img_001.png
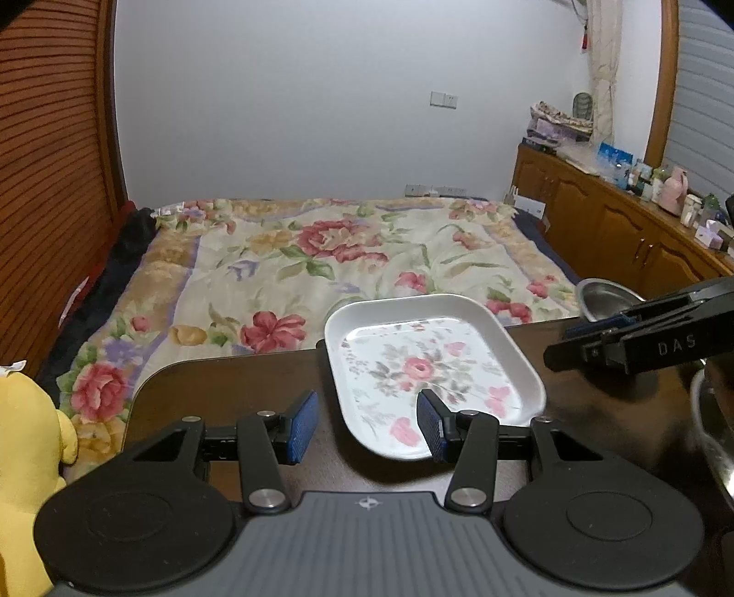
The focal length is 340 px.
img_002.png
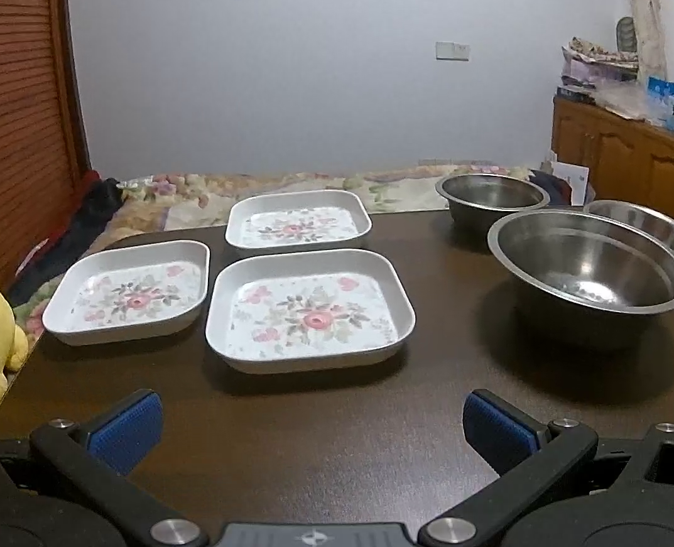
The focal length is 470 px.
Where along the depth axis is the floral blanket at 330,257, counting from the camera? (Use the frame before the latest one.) Along the camera's viewing axis, the floral blanket at 330,257 is 90.1 centimeters out.
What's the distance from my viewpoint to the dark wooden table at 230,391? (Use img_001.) In camera coordinates, the dark wooden table at 230,391 has a depth of 23.2 centimeters.
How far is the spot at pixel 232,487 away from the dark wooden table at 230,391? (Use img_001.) The actual distance between the spot at pixel 232,487 and the dark wooden table at 230,391 is close to 7.7 centimeters.
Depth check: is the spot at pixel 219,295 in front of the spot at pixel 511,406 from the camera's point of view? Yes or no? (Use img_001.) No.
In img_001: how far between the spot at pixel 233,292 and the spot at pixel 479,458 As the crow flies, the spot at pixel 233,292 to the spot at pixel 479,458 is 75.5 centimeters.
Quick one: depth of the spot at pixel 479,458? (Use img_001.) The spot at pixel 479,458 sits 7.5 centimeters from the camera.
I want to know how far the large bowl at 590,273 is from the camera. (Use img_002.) The large bowl at 590,273 has a depth from the camera of 38.5 centimeters.
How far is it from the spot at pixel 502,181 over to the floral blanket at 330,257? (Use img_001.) The real-world distance between the spot at pixel 502,181 and the floral blanket at 330,257 is approximately 166.2 centimeters.
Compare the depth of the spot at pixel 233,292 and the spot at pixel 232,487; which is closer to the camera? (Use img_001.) Of the spot at pixel 233,292 and the spot at pixel 232,487, the one in front from the camera's view is the spot at pixel 232,487.
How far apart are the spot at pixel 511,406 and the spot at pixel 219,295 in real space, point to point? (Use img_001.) The actual distance between the spot at pixel 511,406 and the spot at pixel 219,295 is close to 67.9 centimeters.
